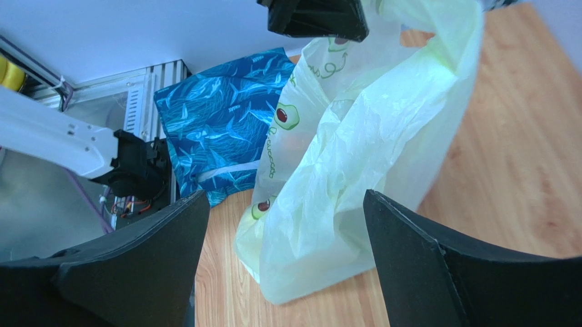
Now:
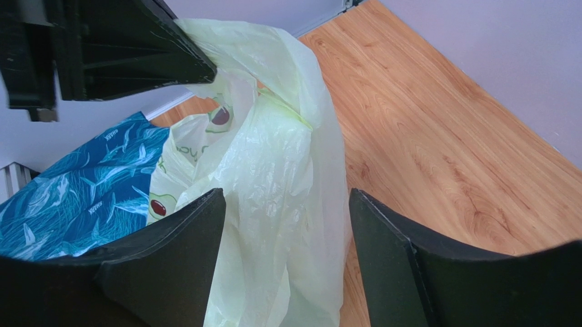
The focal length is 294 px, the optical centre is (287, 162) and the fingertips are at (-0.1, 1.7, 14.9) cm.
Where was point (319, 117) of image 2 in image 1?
[470, 71]
